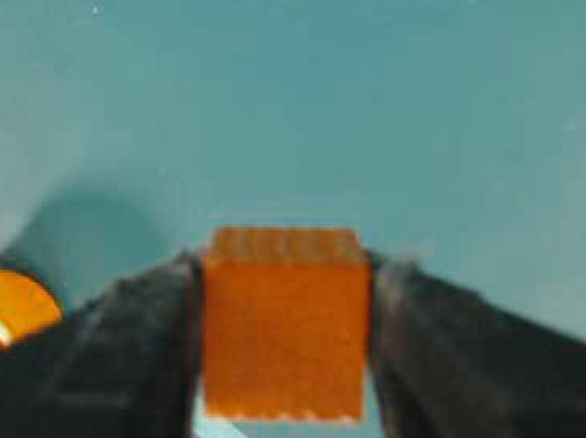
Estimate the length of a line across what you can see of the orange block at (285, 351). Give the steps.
Real size: about 2.7 cm
Endpoints: (285, 227), (285, 421)
Apparent size = 421 - 227 = 194 px
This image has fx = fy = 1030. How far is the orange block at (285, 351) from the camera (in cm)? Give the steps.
Distance = focal length * real size / apparent size = 1030 * 2.7 / 194 = 14.3 cm
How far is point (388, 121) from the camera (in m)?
0.299
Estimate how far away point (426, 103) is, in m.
0.296
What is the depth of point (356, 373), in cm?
13.5
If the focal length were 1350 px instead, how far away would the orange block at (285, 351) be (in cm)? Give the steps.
Distance = focal length * real size / apparent size = 1350 * 2.7 / 194 = 18.8 cm
